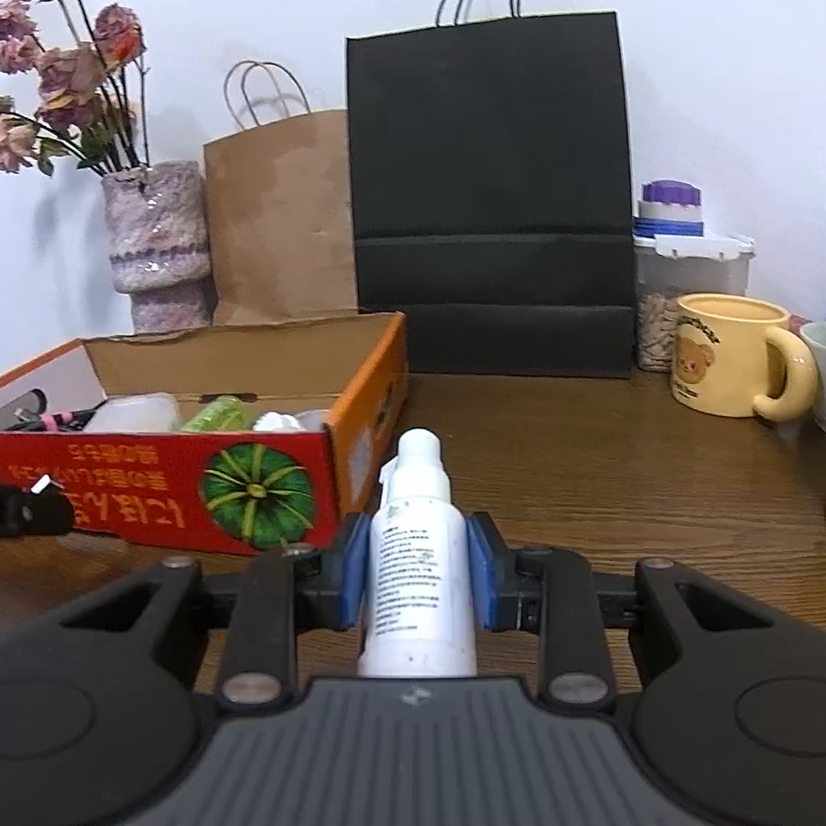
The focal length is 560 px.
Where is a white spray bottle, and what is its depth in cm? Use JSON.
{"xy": [418, 578], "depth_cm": 10.8}
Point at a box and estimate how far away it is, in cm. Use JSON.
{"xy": [248, 493], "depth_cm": 25.3}
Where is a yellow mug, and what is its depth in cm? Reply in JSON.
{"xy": [738, 362], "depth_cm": 36.5}
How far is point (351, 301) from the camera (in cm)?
58.0
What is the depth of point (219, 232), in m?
0.628
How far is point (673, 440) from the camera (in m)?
0.356
